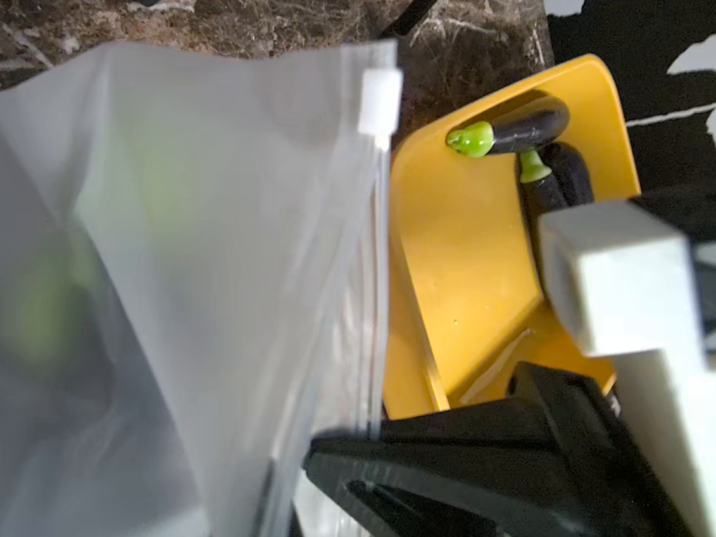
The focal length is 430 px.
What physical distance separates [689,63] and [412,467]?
24.53 inches

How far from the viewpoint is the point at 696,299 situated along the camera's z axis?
10.5 cm

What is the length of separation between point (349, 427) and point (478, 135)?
0.319 metres

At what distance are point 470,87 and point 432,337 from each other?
9.15 inches

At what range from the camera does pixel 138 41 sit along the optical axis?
21.2 centimetres

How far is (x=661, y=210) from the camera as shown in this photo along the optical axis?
0.111 meters

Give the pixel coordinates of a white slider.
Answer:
(382, 101)

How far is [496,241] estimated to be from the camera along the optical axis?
1.521ft

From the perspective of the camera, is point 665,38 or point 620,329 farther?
point 665,38

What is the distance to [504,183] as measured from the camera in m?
0.477

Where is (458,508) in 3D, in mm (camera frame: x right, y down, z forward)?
(27, 66, 142)

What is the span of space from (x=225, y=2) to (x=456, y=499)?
275 millimetres

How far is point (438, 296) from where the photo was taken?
39.7cm

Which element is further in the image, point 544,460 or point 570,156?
point 570,156

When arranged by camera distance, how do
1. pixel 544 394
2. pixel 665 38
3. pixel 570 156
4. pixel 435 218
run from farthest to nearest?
pixel 665 38 > pixel 570 156 > pixel 435 218 > pixel 544 394

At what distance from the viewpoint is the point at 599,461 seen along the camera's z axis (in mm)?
142

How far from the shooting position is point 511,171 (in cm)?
48.8

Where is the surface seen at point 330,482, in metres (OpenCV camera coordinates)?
(-0.010, 0.063, 0.141)
